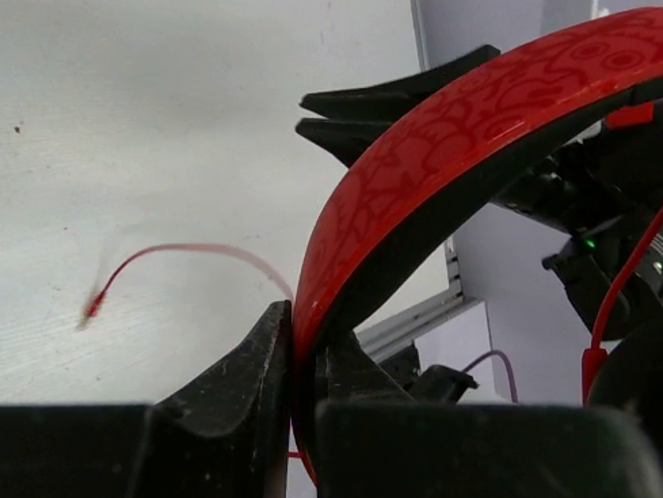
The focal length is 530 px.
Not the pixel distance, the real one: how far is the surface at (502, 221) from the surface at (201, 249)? Roughly 19.3 inches.
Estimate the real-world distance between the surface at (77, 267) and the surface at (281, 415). Roughly 16.1 inches.
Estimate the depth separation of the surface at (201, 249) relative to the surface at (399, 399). Roughly 17.8 inches.
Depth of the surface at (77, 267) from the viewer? Roughly 17.7 inches.
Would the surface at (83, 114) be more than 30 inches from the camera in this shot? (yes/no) No.
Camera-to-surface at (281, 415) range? Roughly 3.9 inches.
